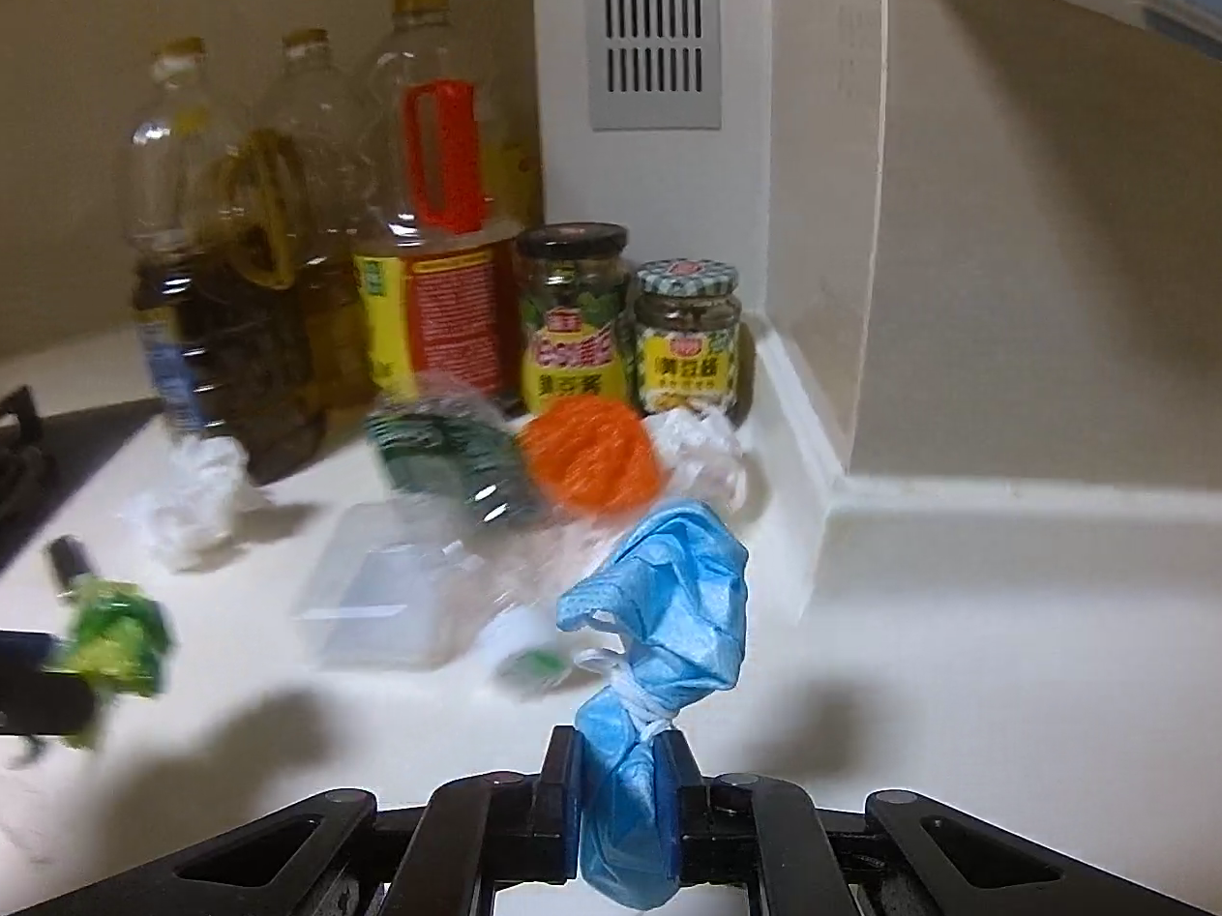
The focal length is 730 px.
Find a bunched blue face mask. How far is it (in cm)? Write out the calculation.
Location: (668, 620)
Edges: (653, 512), (653, 907)
Size in pixels = 907 − 512 = 395 px
Real size ≈ 7.9 cm
Distance from the camera = focal length × real size / size in pixels = 730 × 7.9 / 395 = 14.6 cm
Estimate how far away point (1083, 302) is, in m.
0.222
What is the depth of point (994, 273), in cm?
22.2
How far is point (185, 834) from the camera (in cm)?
21.8
